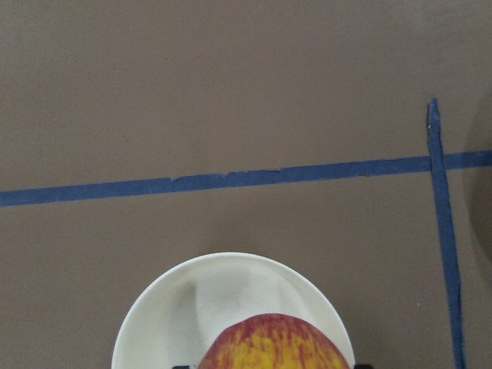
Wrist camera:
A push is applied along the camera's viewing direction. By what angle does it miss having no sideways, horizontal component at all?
4 deg

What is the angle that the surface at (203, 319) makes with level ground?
9 deg

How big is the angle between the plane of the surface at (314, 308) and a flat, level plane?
52 deg

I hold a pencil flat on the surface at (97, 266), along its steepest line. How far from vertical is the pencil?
90 deg

